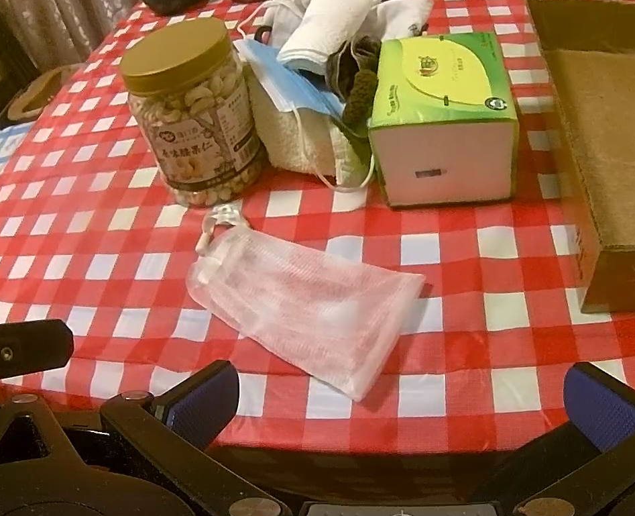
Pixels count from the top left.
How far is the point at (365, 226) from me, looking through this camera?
37 centimetres
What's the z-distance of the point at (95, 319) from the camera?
38 centimetres
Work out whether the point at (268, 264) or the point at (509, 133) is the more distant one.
The point at (268, 264)
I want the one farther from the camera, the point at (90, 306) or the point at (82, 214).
The point at (82, 214)
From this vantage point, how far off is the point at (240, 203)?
42 centimetres
